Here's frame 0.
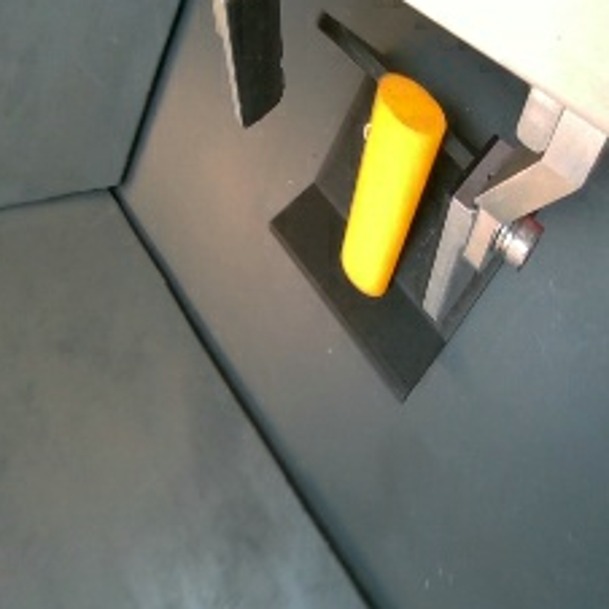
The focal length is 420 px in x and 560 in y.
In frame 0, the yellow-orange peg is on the right.
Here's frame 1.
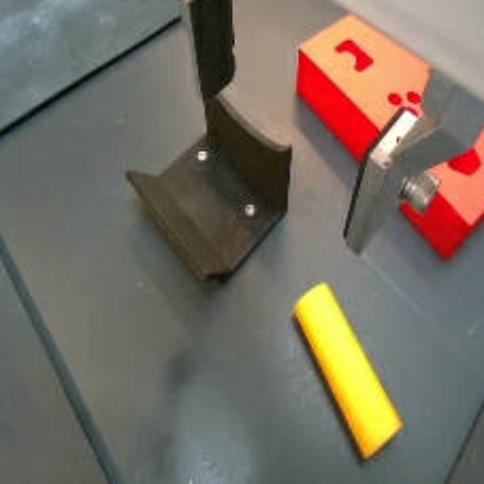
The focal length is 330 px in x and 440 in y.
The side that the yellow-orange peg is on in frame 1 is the right.
